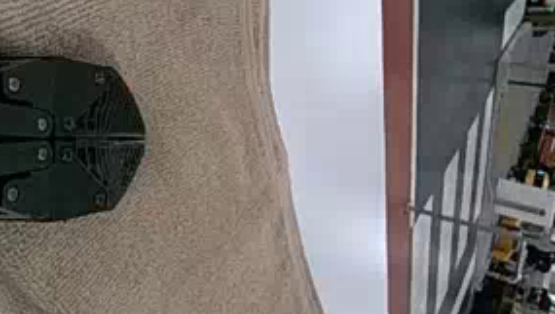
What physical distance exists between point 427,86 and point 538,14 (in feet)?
18.519

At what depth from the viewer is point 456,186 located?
5.066m

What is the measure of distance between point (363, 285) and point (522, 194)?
7863 millimetres

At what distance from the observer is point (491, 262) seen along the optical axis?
8.494 m

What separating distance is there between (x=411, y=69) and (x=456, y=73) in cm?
139.4

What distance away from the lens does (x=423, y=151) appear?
3616mm

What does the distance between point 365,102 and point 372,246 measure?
20.2 centimetres

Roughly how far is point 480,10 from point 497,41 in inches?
59.19

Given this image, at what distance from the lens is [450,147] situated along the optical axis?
176.59 inches

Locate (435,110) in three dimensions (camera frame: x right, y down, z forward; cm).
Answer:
(139.3, -41.4, 368.7)

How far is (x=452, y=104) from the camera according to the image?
419.4cm

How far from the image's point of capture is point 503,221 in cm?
798.1

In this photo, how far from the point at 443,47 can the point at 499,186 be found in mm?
4853

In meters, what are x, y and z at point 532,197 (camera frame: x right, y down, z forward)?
(4.332, 0.693, 7.097)

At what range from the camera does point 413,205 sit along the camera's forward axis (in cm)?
364.8

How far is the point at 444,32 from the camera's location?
138.34 inches

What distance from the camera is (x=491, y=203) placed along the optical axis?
7363mm

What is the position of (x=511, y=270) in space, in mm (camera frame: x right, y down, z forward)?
(4556, 2200, 8210)
